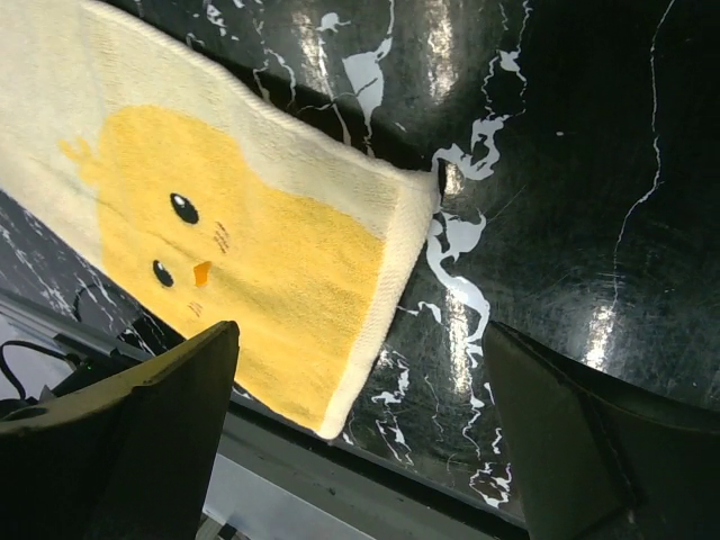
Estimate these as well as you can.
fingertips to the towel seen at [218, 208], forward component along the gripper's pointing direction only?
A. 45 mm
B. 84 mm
B

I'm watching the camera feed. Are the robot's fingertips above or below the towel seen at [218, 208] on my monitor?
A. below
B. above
A

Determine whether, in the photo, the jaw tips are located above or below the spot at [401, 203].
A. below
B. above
A

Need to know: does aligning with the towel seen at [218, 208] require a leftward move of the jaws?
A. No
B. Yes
B

